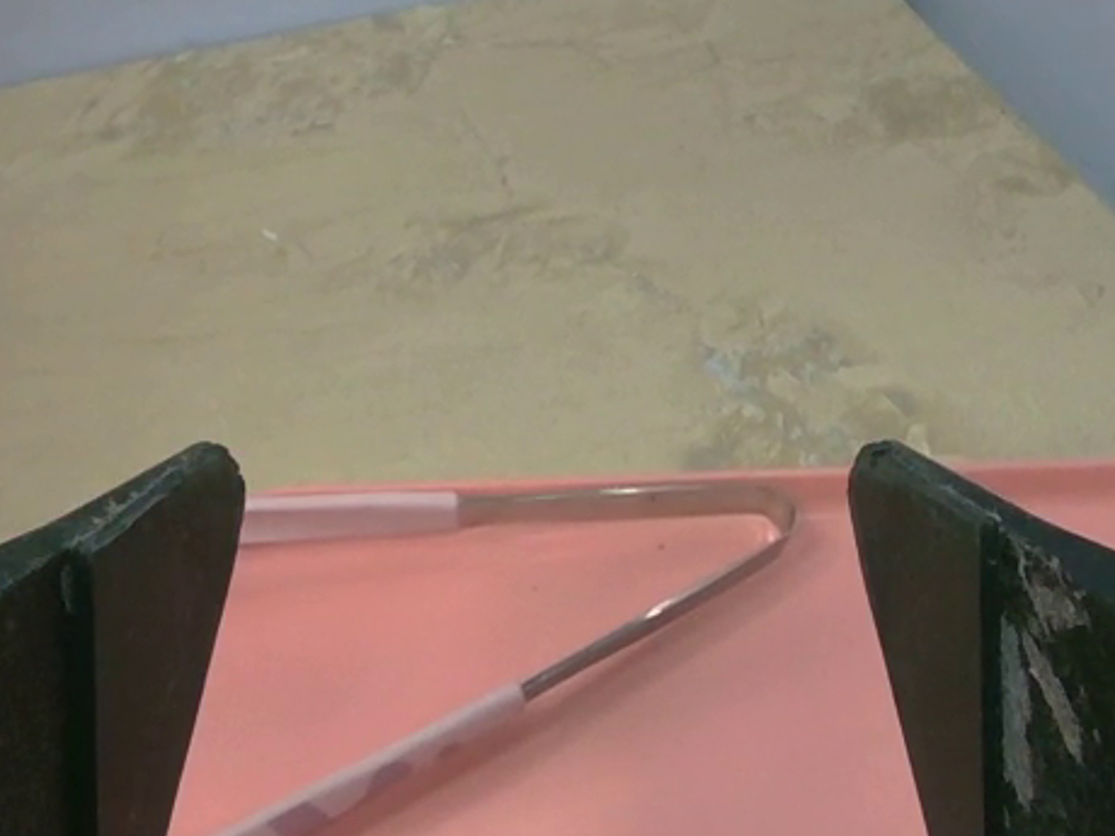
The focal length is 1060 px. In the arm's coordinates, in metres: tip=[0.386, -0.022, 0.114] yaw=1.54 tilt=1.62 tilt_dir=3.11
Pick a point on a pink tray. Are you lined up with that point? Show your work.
Pink tray: pixel (689, 793)
Spot straight below the gripper: (579, 775)
Offset right in the picture ≈ 0.025 m
Offset up in the picture ≈ -0.004 m
Picture right, in the arm's axes = (cos(yaw), sin(yaw)) = (cos(1.54), sin(1.54)) = (0.031, 1.000)
Picture up, in the arm's axes = (-sin(yaw), cos(yaw)) = (-1.000, 0.031)
Move = offset right × picture right + offset up × picture up = 0.025 × (0.031, 1.000) + (-0.004) × (-1.000, 0.031) = (0.005, 0.025) m
New position = tip + move = (0.386, -0.022) + (0.005, 0.025) = (0.391, 0.003) m
Distance to move = √(0.005² + 0.025²) = 0.025 m
Lined up (within 0.02 m)? 0.025 ≥ 0.02, so no
